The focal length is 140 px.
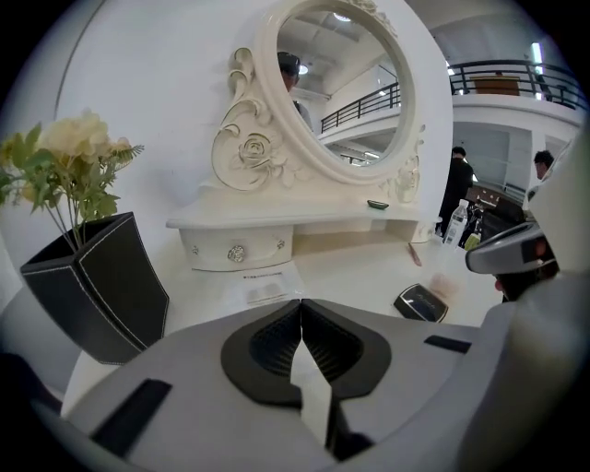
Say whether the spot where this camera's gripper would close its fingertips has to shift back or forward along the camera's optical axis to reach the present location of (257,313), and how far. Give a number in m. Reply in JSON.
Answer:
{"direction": "back", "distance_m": 0.028}

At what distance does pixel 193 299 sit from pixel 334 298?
0.18m

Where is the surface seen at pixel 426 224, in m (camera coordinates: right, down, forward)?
(0.408, -0.031, 0.343)

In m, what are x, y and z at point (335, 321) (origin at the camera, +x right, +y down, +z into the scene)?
(0.022, 0.050, 0.071)

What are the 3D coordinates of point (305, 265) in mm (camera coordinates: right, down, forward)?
(16, 54, 239)

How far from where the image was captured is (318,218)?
0.21m

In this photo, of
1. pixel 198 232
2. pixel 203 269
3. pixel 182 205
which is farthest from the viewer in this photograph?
pixel 182 205

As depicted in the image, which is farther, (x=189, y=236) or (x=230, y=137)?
(x=230, y=137)

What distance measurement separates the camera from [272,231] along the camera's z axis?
0.20 metres

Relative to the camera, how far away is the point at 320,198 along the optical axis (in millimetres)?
329

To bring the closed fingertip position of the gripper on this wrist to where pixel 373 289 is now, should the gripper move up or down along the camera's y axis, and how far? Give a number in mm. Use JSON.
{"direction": "down", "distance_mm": 32}

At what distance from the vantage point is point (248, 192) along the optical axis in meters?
0.27

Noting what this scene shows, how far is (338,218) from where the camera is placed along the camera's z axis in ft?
0.73

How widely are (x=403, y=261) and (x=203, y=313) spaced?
378mm

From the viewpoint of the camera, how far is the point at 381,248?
1.046 feet

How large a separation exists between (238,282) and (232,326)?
128 mm

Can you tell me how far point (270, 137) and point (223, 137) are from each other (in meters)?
0.09

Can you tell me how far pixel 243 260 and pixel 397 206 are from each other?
500mm

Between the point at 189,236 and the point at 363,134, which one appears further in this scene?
the point at 363,134

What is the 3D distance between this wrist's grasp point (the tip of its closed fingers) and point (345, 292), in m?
0.10

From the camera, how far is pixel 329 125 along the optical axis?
12.903 ft

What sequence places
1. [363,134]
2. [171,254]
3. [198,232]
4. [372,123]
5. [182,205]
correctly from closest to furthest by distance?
1. [198,232]
2. [171,254]
3. [182,205]
4. [372,123]
5. [363,134]

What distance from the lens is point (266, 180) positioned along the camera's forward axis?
27.5 centimetres

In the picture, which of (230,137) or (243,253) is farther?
(230,137)

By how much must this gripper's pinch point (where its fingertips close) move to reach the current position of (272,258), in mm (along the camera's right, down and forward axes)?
(-46, -15, 108)

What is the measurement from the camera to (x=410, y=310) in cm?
13.4

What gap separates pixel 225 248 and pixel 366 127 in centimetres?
404.2
